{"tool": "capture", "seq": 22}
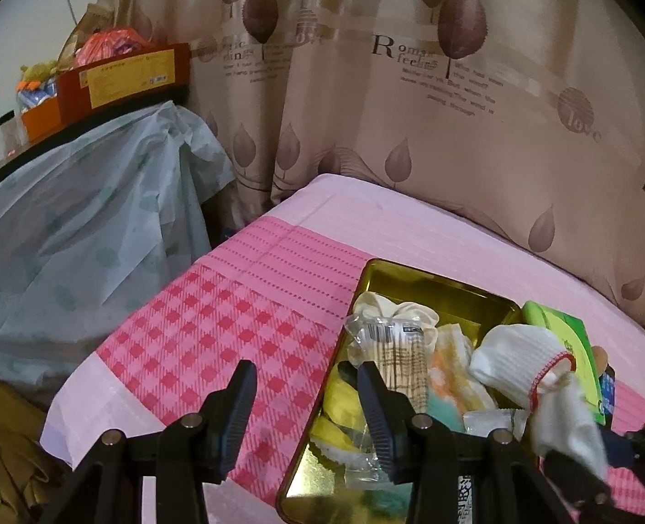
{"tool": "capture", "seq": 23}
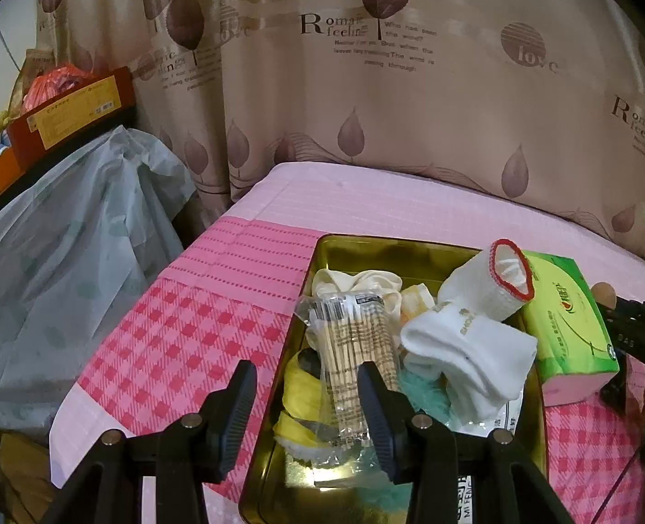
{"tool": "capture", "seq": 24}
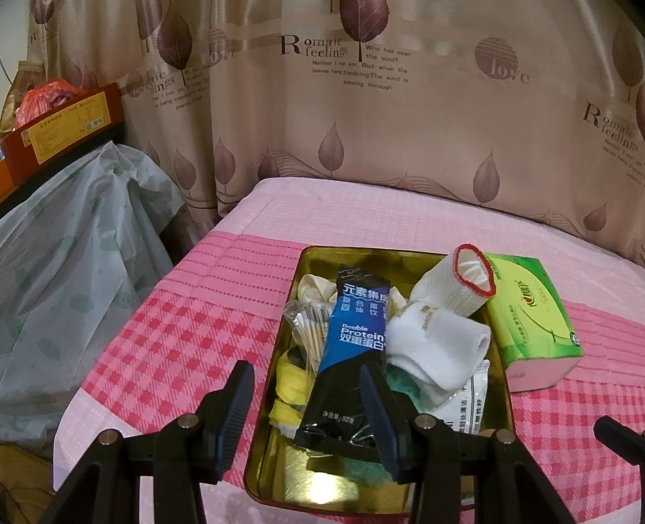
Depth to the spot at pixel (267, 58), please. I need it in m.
The camera is separated from the spot at pixel (267, 58) by 0.414 m.
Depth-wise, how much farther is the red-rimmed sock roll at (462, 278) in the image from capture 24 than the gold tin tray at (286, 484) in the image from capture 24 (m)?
The difference in camera distance, the red-rimmed sock roll at (462, 278) in the image from capture 24 minus the gold tin tray at (286, 484) in the image from capture 24, is 0.058 m.
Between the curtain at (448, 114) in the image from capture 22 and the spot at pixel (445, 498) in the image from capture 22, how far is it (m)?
The Euclidean distance from the spot at pixel (445, 498) in the image from capture 22 to the curtain at (448, 114) in the image from capture 22 measures 0.485 m.
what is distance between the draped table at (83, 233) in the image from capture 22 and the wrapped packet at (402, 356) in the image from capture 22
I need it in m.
The estimated distance from the wrapped packet at (402, 356) in the image from capture 22 to the draped table at (83, 233) in the image from capture 22 is 0.679 m.
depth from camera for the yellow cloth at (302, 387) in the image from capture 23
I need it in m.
The yellow cloth at (302, 387) in the image from capture 23 has a depth from the camera of 0.151 m.
